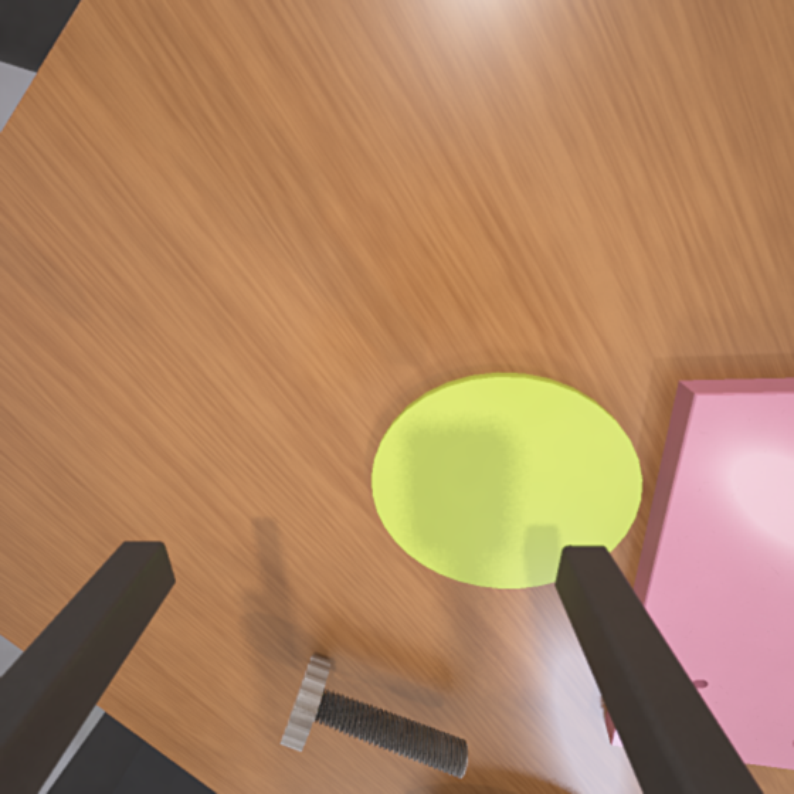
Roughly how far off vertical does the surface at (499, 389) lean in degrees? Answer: About 90°.
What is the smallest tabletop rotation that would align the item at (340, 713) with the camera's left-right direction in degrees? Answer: About 18°.
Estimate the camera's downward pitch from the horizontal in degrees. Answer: About 63°.
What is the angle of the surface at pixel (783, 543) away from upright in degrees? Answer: About 90°.
